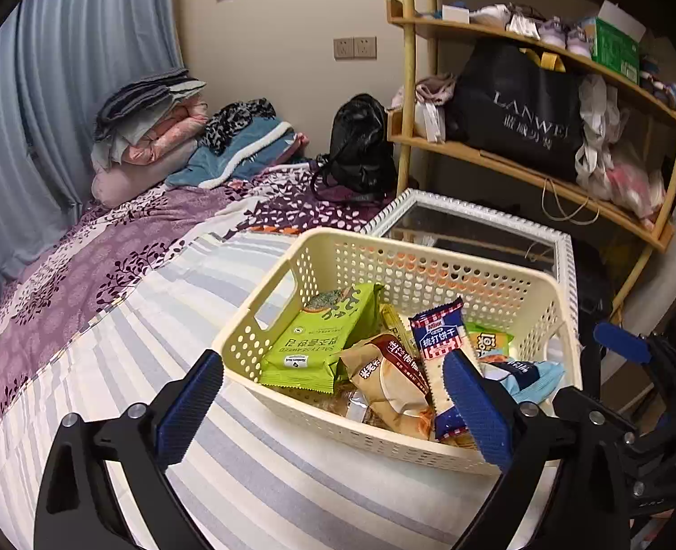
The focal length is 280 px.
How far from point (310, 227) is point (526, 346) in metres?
0.569

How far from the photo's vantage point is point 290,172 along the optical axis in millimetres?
1008

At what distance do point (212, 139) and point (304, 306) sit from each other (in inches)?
40.45

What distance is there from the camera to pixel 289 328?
0.908 ft

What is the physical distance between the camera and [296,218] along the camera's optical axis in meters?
0.739

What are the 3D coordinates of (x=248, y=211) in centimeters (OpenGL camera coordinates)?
(-26.4, 18.8, -77.9)

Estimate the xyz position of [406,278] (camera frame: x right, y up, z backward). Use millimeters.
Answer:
(74, -4, -297)

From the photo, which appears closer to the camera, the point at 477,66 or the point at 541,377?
the point at 541,377

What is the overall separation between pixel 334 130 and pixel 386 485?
37.60 inches

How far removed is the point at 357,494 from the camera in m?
0.185

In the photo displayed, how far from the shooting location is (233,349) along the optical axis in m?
0.210

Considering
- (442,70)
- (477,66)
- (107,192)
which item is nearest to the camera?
(477,66)

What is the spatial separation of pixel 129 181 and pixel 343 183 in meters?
0.948

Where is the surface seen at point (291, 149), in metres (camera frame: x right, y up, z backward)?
(-0.197, 0.542, -1.102)

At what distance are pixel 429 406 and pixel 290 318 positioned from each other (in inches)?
6.43

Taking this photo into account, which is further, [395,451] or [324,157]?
[324,157]

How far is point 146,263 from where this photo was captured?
62.7 centimetres

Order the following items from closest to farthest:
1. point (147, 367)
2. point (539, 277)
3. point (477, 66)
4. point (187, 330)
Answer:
point (539, 277), point (147, 367), point (187, 330), point (477, 66)

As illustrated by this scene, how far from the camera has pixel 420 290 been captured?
0.298 m

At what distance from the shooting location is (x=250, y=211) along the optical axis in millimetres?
777

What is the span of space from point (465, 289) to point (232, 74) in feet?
4.753

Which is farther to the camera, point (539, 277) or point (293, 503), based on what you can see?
point (539, 277)

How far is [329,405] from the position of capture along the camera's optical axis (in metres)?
0.228
